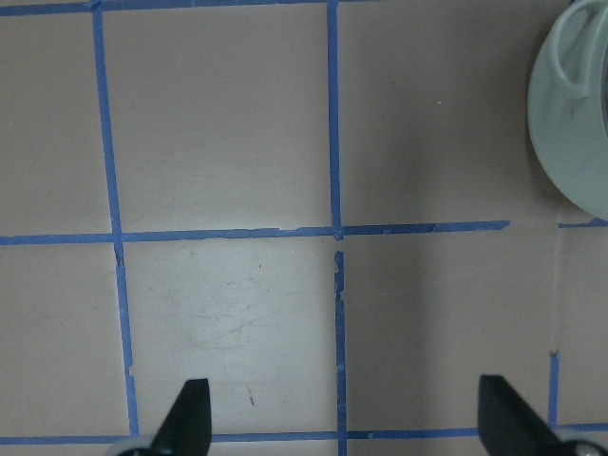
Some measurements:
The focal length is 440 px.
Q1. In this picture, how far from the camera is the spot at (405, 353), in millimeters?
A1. Roughly 498 mm from the viewpoint.

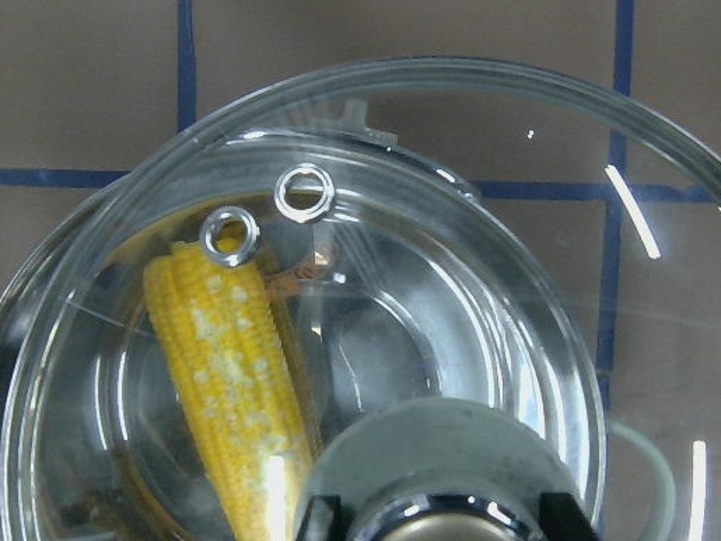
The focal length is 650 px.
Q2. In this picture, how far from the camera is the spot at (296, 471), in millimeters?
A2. Roughly 285 mm from the viewpoint.

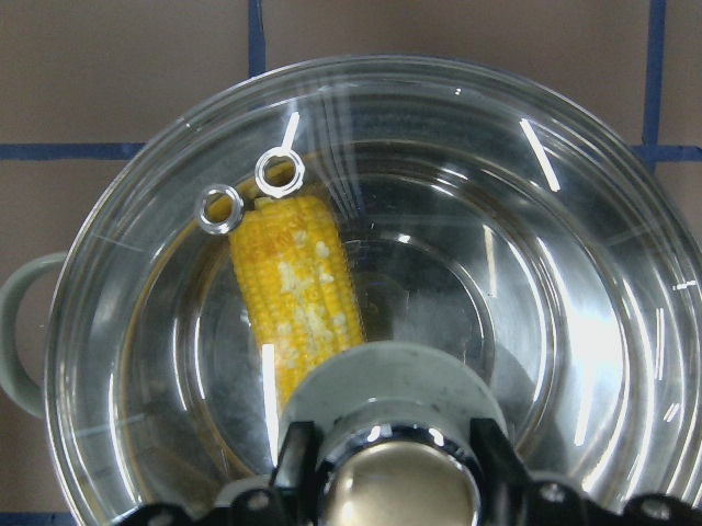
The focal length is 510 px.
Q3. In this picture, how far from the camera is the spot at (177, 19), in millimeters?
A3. Roughly 302 mm from the viewpoint.

